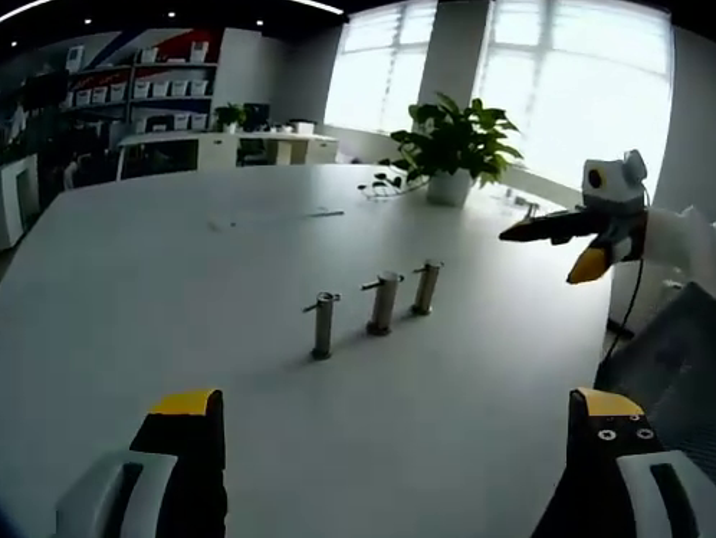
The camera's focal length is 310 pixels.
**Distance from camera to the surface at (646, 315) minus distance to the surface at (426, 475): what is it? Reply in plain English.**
The surface at (646, 315) is farther by 131.7cm.

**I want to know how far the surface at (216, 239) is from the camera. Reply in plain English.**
Estimated at 46.2cm.

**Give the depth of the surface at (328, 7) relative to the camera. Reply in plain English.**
Roughly 299.0cm from the viewpoint.

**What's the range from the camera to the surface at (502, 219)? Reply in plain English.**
The depth is 89.2cm.

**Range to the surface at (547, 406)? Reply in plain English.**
Its depth is about 23.0cm.

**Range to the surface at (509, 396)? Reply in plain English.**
Somewhere near 24.3cm.

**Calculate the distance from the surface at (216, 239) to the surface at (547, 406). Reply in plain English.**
The distance is about 50.7cm.

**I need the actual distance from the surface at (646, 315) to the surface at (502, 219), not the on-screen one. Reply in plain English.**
roughly 185.8cm

